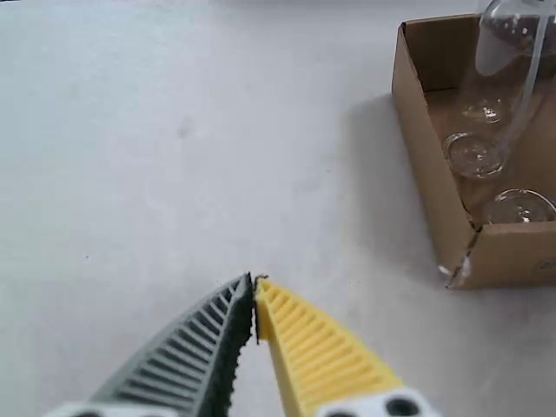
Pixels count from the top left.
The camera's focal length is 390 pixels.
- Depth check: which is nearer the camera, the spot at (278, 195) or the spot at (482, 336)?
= spot at (482, 336)
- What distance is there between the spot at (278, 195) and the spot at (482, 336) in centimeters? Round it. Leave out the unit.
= 13
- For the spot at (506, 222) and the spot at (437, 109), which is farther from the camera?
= spot at (437, 109)
